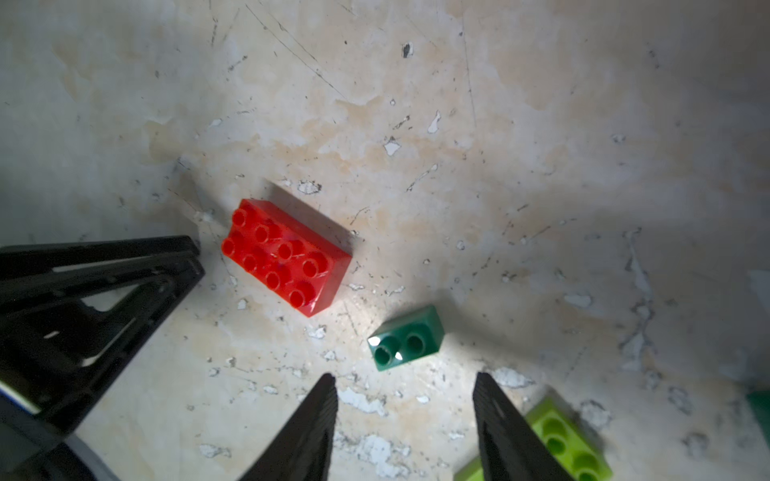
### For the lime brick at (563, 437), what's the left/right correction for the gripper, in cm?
Just about 6.7 centimetres to the right.

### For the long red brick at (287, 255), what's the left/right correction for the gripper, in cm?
Just about 5.6 centimetres to the left.

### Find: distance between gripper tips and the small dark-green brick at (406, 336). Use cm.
Close to 2.4 centimetres.

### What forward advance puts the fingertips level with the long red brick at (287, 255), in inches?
Approx. 2.1 inches.

